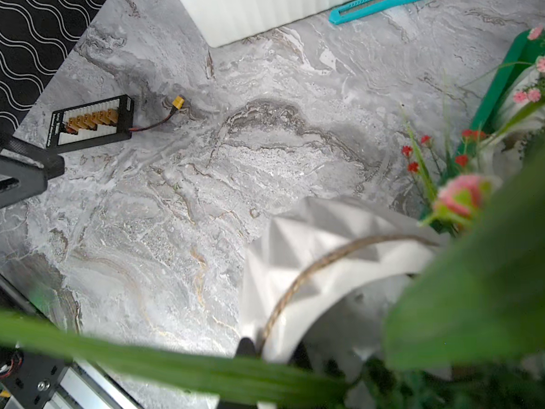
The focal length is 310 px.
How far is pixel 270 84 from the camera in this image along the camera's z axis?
450 mm

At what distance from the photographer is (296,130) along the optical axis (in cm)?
42.3

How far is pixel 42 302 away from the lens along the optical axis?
430mm

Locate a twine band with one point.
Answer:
[302,279]

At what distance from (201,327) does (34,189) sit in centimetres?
23.1

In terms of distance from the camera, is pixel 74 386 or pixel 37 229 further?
pixel 37 229

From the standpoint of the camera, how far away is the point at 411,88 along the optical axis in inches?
15.93

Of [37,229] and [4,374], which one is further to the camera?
[37,229]

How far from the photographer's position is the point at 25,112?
570 millimetres

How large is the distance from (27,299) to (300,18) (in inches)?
21.56

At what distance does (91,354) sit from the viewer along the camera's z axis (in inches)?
2.33

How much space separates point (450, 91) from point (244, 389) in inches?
17.34

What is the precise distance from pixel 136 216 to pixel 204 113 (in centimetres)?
17.1

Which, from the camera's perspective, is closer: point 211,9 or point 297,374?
point 297,374

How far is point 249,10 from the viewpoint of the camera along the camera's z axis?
437mm

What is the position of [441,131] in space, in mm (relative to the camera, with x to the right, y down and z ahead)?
(211, -86, 382)

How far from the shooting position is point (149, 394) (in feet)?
1.229

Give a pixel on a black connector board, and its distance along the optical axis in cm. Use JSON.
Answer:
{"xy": [91, 119], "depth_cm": 47.6}

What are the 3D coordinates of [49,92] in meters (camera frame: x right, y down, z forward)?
(-0.395, -0.186, 0.534)
